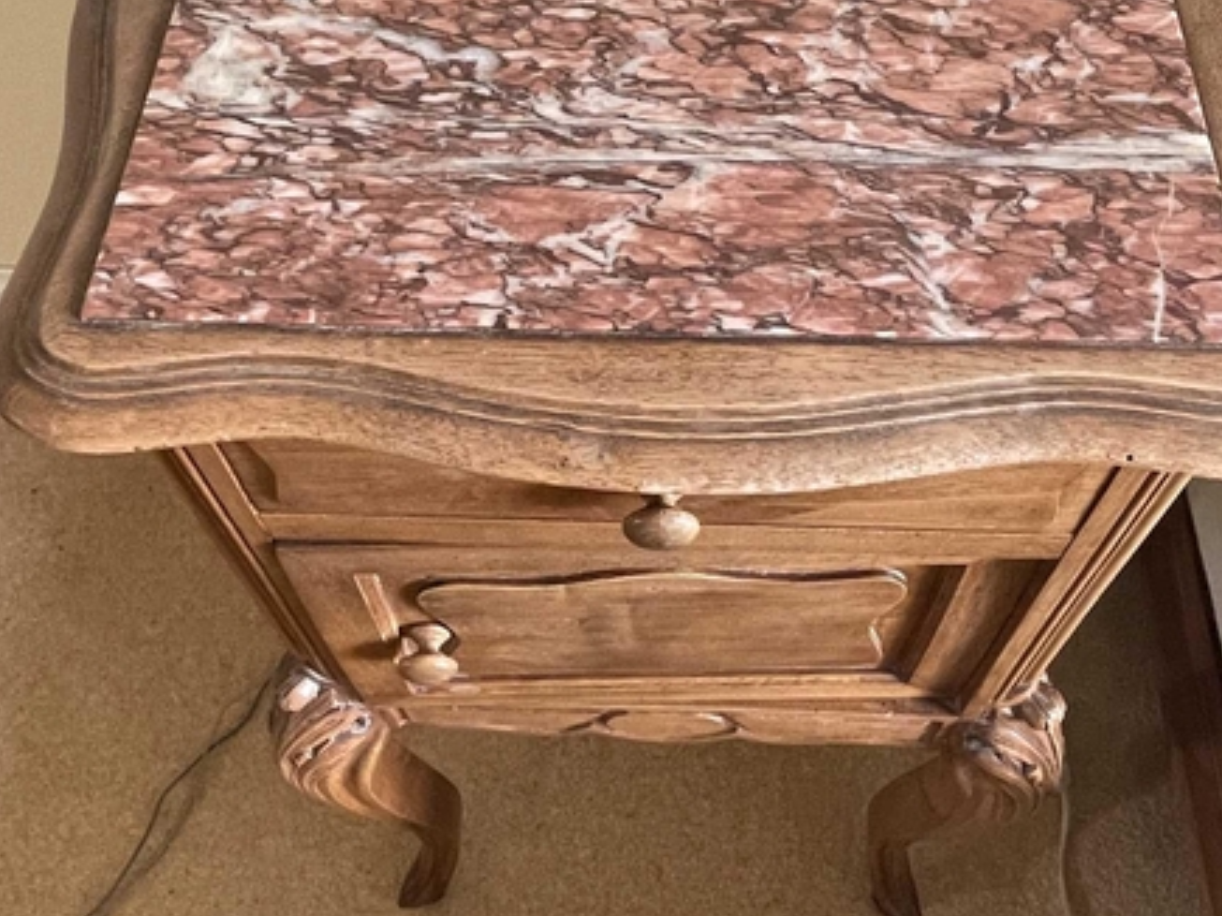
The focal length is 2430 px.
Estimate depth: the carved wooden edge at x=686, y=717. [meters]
1.112 meters
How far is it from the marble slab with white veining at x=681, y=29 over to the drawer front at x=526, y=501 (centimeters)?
18.9 centimeters
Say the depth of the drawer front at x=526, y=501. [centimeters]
91.6 centimeters
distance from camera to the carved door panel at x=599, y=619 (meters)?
1.003 meters
